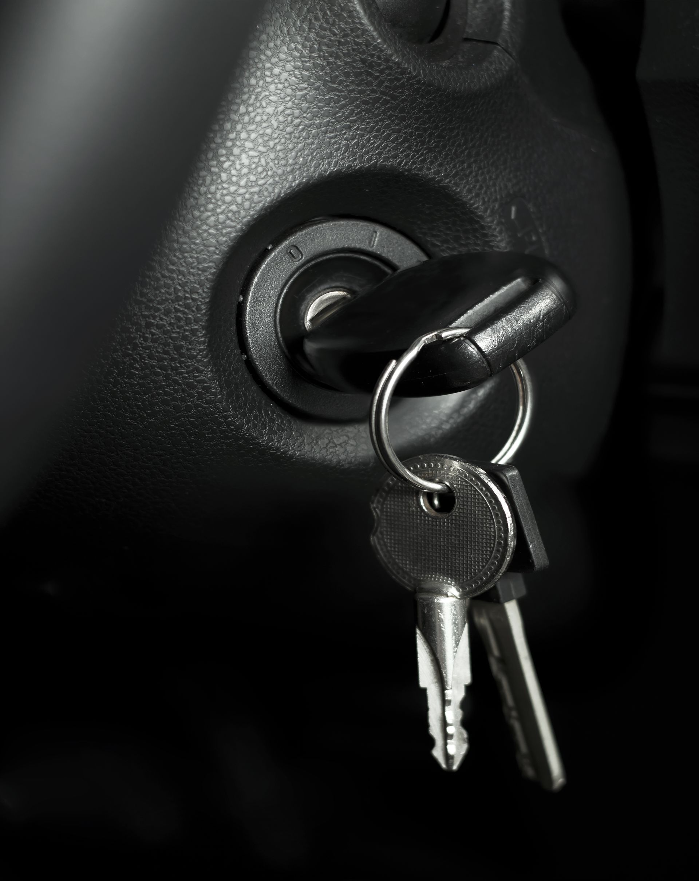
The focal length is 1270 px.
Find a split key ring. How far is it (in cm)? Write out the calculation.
Pixel: (390, 388)
Edge pixels: (369, 419), (532, 395)
Span in the image = sqrt((532 - 369)^2 + (419 - 395)^2) = 165 px
Actual span: about 2.5 cm
Distance = focal length * actual span / span in the image = 1270 * 2.5 / 165 = 19.2 cm
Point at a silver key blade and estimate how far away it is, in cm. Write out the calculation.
Pixel: (520, 691)
Edge pixels: (492, 603), (553, 791)
Span in the image = sqrt((553 - 492)^2 + (791 - 603)^2) = 198 px
Actual span: about 3.5 cm
Distance = focal length * actual span / span in the image = 1270 * 3.5 / 198 = 22.4 cm
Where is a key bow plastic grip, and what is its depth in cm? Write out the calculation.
Pixel: (443, 301)
Edge pixels: (308, 359), (570, 288)
Span in the image = sqrt((570 - 308)^2 + (359 - 288)^2) = 271 px
Actual span: about 4.1 cm
Distance = focal length * actual span / span in the image = 1270 * 4.1 / 271 = 19.2 cm
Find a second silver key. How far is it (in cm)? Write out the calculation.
Pixel: (445, 573)
Edge pixels: (442, 454), (448, 769)
Span in the image = sqrt((448 - 442)^2 + (769 - 454)^2) = 315 px
Actual span: about 5.1 cm
Distance = focal length * actual span / span in the image = 1270 * 5.1 / 315 = 20.6 cm
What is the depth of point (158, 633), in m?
0.229
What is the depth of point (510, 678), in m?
0.225
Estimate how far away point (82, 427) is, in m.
0.205
